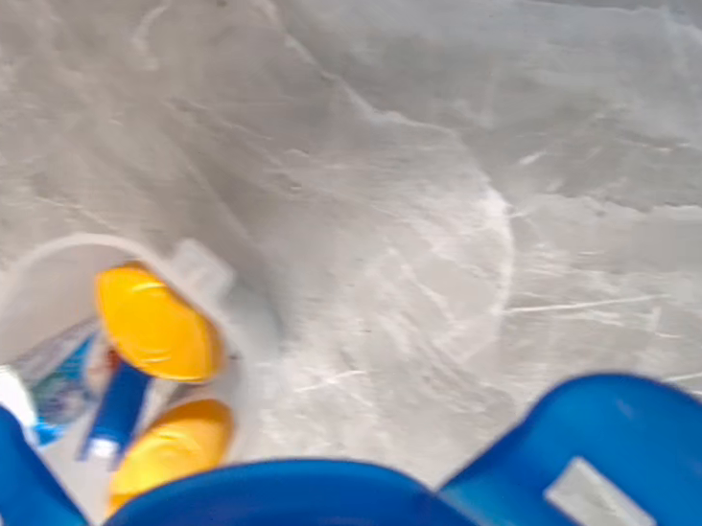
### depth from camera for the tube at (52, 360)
about 0.186 m

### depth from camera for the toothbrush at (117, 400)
about 0.193 m

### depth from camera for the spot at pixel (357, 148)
about 0.302 m

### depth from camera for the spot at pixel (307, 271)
about 0.300 m

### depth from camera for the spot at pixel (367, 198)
about 0.302 m

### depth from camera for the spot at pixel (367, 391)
about 0.299 m

